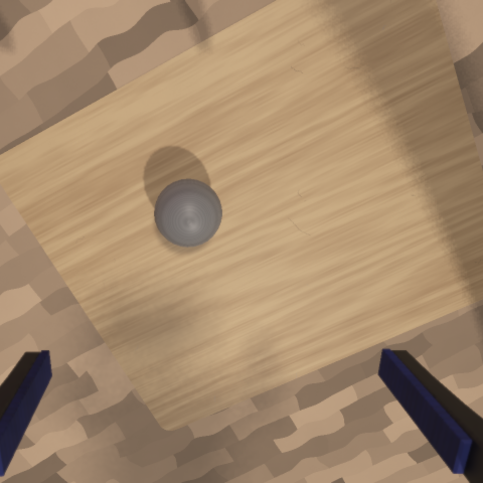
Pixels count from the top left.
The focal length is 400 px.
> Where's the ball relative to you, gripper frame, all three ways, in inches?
0.2 inches to the left, 0.7 inches up, 4.4 inches forward.
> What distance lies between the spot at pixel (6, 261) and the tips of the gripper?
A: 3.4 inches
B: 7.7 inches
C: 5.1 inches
B: 7.7 inches
